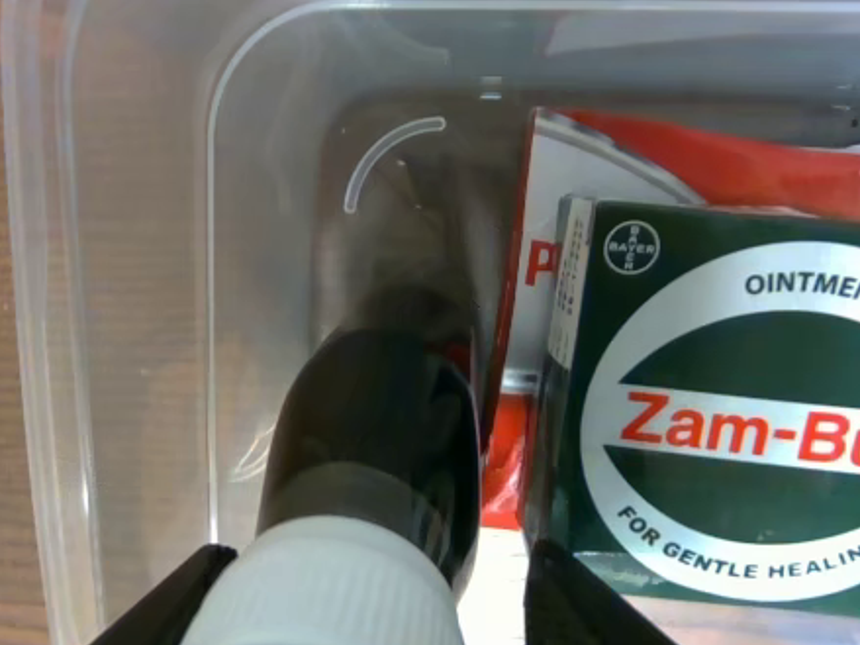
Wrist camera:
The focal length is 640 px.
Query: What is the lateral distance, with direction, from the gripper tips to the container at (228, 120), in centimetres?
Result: left by 3.3 centimetres
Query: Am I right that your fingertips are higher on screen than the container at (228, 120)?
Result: no
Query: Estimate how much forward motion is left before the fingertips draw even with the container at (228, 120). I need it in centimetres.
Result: 9.3 centimetres
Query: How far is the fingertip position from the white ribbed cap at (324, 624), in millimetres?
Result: 37 millimetres
